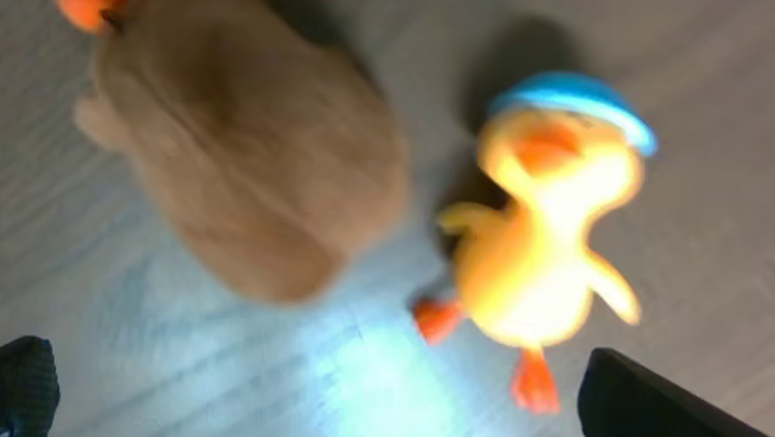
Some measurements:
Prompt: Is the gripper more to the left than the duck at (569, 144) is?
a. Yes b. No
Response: a

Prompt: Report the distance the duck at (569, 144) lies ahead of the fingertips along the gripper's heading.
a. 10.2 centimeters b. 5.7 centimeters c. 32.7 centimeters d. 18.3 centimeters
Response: a

